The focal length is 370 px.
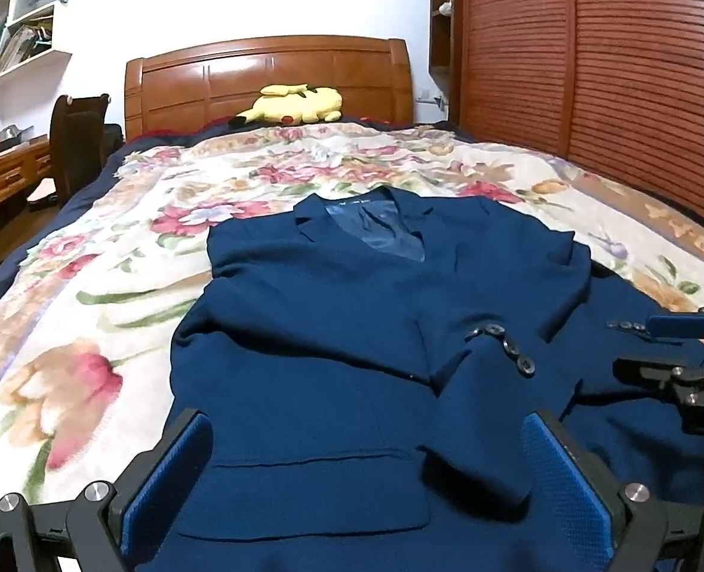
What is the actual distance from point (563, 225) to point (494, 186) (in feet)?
0.70

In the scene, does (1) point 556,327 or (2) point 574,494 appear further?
(1) point 556,327

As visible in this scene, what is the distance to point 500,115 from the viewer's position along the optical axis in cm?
120.8

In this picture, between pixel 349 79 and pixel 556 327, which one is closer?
pixel 556 327

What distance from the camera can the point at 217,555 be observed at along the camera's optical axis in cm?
12.8

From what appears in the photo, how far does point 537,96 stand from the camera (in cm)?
99.3

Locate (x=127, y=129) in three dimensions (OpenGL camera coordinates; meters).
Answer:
(-1.014, 0.723, -1.337)

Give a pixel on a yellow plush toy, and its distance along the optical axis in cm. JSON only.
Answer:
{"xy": [291, 104], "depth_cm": 135.2}

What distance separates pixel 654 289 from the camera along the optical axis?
347mm

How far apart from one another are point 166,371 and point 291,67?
160.0 centimetres

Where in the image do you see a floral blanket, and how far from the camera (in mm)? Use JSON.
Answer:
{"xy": [94, 328], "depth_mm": 300}

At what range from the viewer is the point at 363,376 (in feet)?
0.78

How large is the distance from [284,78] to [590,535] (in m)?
1.75

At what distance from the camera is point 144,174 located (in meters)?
0.99

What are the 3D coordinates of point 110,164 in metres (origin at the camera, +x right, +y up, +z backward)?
(-0.892, 0.465, -1.102)

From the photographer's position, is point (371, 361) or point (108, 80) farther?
point (108, 80)

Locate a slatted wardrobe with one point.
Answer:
(643, 60)

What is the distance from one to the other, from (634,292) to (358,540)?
377mm

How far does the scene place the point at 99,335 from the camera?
289mm

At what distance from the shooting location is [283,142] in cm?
121.0
